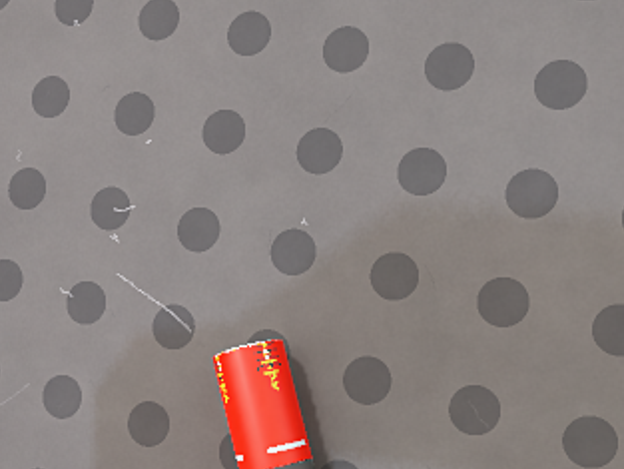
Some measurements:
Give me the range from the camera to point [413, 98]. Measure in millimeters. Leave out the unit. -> 196
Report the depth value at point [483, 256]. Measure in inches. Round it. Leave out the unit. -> 7
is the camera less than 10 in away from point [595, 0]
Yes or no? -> yes
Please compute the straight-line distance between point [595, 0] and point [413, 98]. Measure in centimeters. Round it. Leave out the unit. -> 4
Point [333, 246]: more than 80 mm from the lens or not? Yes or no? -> yes
